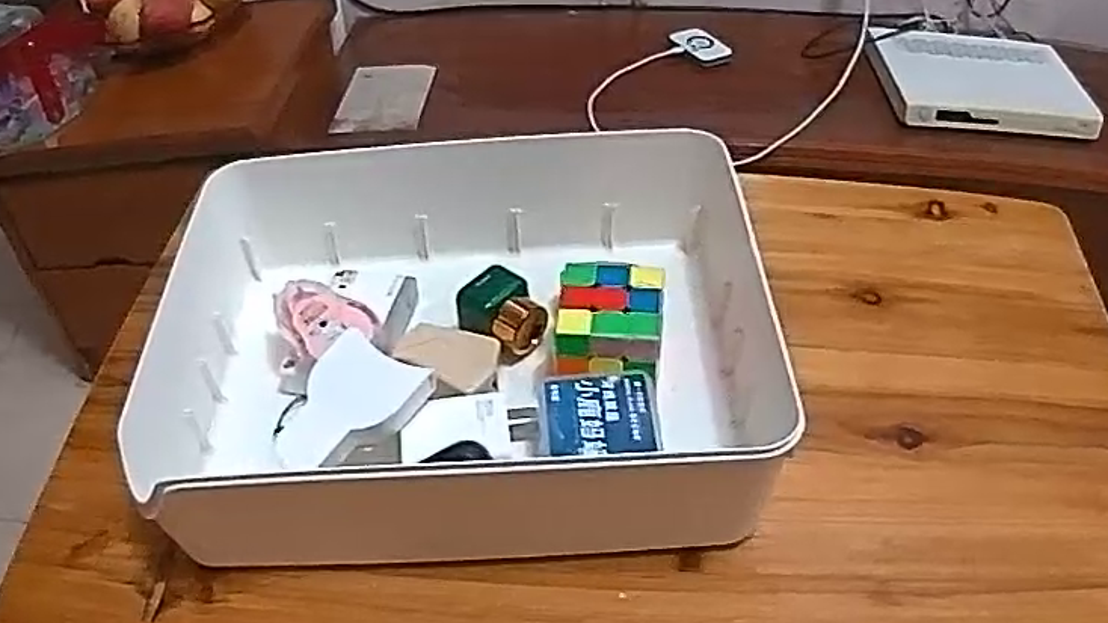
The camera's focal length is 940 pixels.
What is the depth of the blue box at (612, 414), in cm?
46.2
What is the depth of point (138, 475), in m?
0.406
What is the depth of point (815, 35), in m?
1.361
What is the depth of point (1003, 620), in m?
0.416
